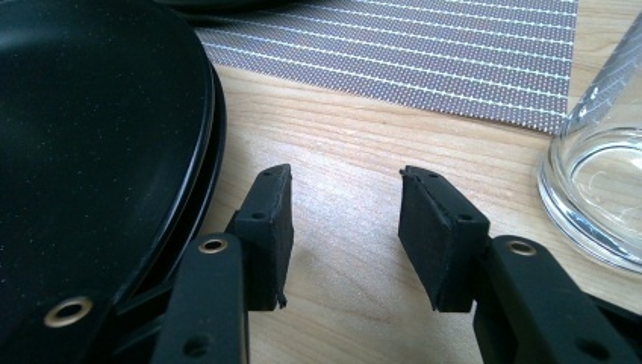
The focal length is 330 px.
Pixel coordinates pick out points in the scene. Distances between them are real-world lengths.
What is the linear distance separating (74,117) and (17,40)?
0.225ft

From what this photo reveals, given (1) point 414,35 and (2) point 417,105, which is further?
(1) point 414,35

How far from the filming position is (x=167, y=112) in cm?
12.4

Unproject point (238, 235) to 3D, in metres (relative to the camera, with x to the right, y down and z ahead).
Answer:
(-0.018, 0.012, 0.072)

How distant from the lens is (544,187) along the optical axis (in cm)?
11.4

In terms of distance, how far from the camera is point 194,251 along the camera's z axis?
2.63 inches

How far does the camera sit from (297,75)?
16.6cm

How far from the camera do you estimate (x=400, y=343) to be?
0.10 meters

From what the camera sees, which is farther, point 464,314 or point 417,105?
point 417,105

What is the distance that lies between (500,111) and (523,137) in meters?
0.01

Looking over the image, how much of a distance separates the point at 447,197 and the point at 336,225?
49mm

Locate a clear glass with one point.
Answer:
[598,175]

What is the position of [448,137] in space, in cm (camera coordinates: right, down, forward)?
(5.3, -1.9, 13.6)

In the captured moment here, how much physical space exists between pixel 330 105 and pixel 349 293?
8.5 centimetres

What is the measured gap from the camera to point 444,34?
0.17 meters

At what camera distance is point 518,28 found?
6.59 inches

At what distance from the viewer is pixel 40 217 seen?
4.67 inches

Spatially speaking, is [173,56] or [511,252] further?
[173,56]
